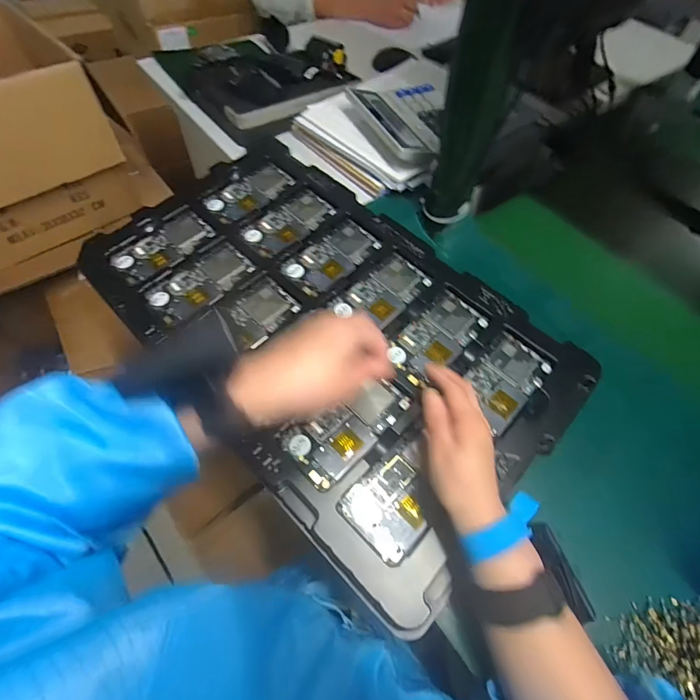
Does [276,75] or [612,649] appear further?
[276,75]

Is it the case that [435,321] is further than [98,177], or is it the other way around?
[98,177]

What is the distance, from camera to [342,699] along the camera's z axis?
19.3 centimetres

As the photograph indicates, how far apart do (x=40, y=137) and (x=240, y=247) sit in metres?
0.577

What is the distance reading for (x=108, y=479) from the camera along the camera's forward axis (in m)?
0.217

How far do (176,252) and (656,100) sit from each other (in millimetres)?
1020

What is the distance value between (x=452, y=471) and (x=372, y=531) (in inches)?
3.97

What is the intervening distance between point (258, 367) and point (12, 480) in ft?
0.452

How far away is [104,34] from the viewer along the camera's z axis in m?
1.386

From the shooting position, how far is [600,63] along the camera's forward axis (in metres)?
0.755

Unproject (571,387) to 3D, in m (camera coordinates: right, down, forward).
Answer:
(0.237, 0.040, 0.403)

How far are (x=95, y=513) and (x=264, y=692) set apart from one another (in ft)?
0.459

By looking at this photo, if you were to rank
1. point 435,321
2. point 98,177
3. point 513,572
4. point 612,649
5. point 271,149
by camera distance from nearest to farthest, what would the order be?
point 513,572 → point 612,649 → point 435,321 → point 271,149 → point 98,177

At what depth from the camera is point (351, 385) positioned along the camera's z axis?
0.889ft

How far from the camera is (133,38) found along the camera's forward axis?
3.901 ft

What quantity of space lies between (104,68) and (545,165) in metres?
1.624

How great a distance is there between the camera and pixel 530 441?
371mm

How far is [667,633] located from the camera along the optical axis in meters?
0.305

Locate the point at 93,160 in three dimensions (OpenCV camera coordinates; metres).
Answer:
(-0.535, -0.395, 0.783)

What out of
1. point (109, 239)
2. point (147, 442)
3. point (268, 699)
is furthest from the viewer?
point (109, 239)

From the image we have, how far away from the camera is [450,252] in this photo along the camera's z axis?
496mm

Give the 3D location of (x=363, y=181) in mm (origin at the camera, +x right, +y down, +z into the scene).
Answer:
(19, -250, 558)

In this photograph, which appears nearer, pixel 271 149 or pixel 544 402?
pixel 544 402
